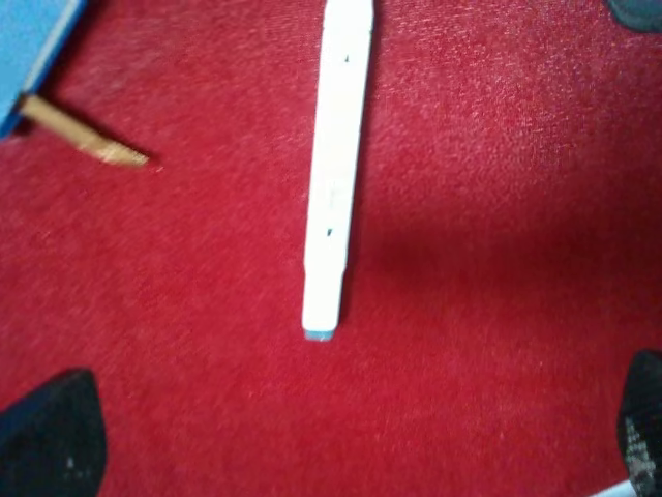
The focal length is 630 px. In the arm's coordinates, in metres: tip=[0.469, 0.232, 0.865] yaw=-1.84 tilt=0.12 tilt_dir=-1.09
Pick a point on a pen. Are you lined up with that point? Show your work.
Pen: pixel (333, 167)
Where the gripper would land: (317, 231)
Offset right in the picture: about 0.007 m
Offset up in the picture: about 0.025 m
Picture right, in the arm's axes = (cos(yaw), sin(yaw)) = (cos(-1.84), sin(-1.84)) = (-0.266, -0.964)
Picture up, in the arm's axes = (-sin(yaw), cos(yaw)) = (0.964, -0.266)
Move = offset right * picture right + offset up * picture up = 0.007 * (-0.266, -0.964) + 0.025 * (0.964, -0.266) = (0.022, -0.013) m
New position = tip + move = (0.469, 0.232) + (0.022, -0.013) = (0.491, 0.219) m
Distance to move = sqrt(0.022^2 + (-0.013)^2) = 0.026 m
Lined up (within 0.02 m)? 0.026 >= 0.02, so no
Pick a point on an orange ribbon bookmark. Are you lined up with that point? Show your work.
Orange ribbon bookmark: pixel (88, 140)
Where the gripper would land: (317, 231)
Offset right in the picture: about -0.079 m
Offset up in the picture: about 0.036 m
Picture right, in the arm's axes = (cos(yaw), sin(yaw)) = (cos(-1.84), sin(-1.84)) = (-0.266, -0.964)
Picture up, in the arm's axes = (-sin(yaw), cos(yaw)) = (0.964, -0.266)
Move = offset right * picture right + offset up * picture up = -0.079 * (-0.266, -0.964) + 0.036 * (0.964, -0.266) = (0.056, 0.067) m
New position = tip + move = (0.469, 0.232) + (0.056, 0.067) = (0.525, 0.299) m
Distance to move = sqrt(0.056^2 + 0.067^2) = 0.087 m
Lined up (within 0.02 m)? 0.087 >= 0.02, so no
